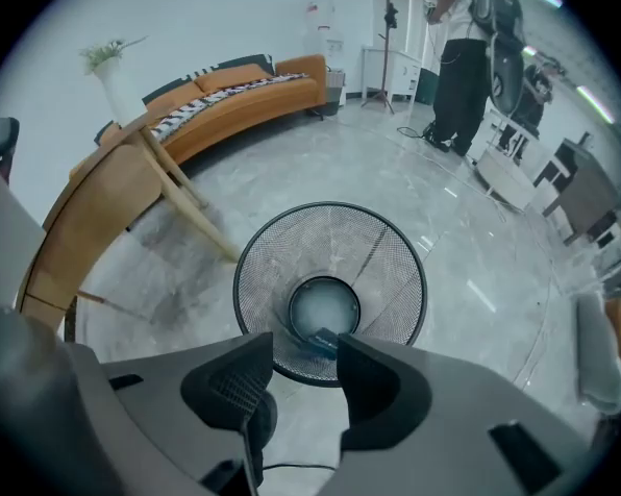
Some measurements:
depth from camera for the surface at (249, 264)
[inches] 8.1 inches
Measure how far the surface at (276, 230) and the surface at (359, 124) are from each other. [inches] 54.2 inches
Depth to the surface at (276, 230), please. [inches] 9.2 inches
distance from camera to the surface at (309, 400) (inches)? 11.0 inches
